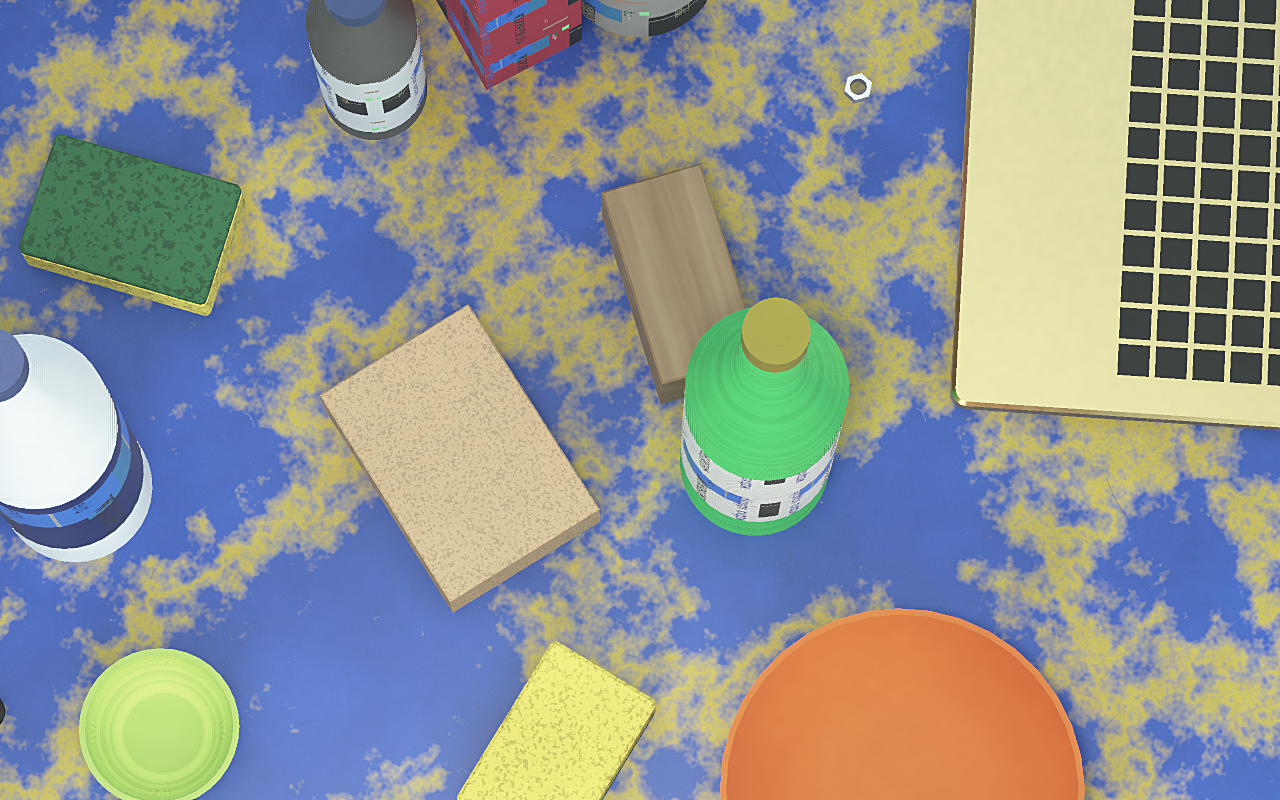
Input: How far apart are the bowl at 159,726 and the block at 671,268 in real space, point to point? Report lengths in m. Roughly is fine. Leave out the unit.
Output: 0.3
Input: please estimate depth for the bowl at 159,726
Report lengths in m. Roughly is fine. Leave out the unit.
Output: 2.1
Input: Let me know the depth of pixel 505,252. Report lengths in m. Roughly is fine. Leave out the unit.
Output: 2.1
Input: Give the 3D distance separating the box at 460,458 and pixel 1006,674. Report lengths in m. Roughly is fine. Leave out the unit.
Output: 0.3
